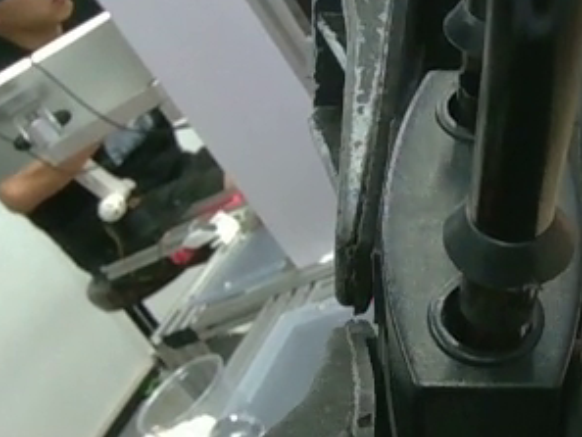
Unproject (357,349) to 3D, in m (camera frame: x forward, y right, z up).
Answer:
(0.115, 0.009, -0.017)

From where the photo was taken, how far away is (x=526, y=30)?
0.231 feet

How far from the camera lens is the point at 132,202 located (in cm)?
183.9

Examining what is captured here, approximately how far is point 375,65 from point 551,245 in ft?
0.178

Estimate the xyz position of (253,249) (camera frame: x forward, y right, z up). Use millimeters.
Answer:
(1450, -54, -49)

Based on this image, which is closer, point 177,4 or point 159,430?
point 159,430

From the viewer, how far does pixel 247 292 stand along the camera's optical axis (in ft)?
4.307

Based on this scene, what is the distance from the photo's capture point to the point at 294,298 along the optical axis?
3.553ft

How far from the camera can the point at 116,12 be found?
1102 mm

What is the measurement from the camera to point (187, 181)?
1970mm

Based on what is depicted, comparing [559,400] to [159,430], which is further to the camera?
[159,430]

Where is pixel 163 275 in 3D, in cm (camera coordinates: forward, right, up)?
(190.8, -25.3, -11.5)

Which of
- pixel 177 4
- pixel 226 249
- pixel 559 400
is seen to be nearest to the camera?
pixel 559 400

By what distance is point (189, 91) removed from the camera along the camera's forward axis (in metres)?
1.119

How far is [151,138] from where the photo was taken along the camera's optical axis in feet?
6.814

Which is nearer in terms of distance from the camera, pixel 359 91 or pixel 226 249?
pixel 359 91

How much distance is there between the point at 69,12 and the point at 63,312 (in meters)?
1.941

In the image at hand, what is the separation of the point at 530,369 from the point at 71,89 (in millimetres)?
1229

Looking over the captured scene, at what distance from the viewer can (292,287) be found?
3.666ft

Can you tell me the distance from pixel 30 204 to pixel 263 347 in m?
0.772

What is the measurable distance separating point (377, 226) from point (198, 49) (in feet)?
3.185

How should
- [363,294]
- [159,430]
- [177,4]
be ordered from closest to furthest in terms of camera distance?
[363,294] → [159,430] → [177,4]

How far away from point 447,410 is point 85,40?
120.3 cm
